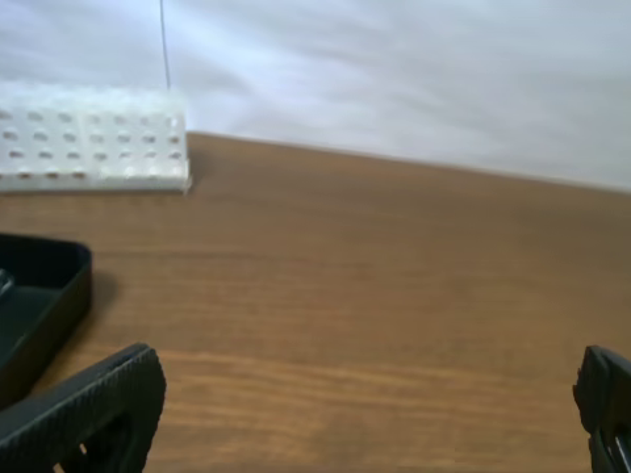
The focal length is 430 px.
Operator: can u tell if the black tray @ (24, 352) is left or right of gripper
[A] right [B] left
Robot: B
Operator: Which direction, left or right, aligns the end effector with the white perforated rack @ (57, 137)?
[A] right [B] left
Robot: B
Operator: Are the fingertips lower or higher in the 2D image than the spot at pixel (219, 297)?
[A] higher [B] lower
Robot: B
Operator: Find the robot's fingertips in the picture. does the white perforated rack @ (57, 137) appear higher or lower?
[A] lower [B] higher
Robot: B
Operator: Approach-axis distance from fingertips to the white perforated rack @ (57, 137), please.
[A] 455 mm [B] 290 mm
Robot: B
